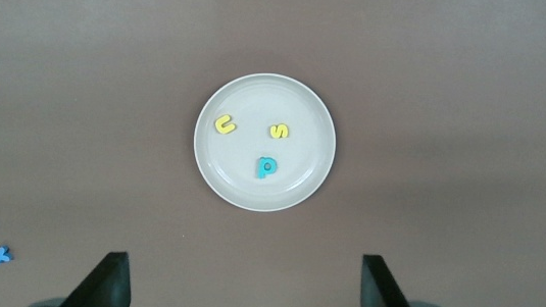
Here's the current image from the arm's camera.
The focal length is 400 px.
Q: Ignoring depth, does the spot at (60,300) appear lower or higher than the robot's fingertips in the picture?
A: lower
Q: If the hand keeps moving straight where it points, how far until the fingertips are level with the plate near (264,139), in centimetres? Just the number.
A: 40.6
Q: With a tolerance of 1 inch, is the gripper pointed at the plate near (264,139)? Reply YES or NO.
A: YES
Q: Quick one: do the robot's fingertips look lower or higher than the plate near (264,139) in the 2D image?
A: lower
